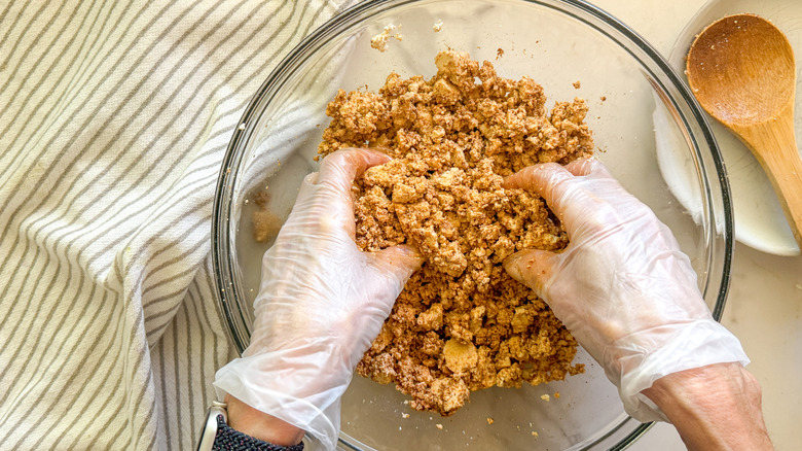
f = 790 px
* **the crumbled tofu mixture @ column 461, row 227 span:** 21.0 centimeters.
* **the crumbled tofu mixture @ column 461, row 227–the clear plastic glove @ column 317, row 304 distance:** 9.7 centimeters.
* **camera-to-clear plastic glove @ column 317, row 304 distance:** 45.3 centimeters.
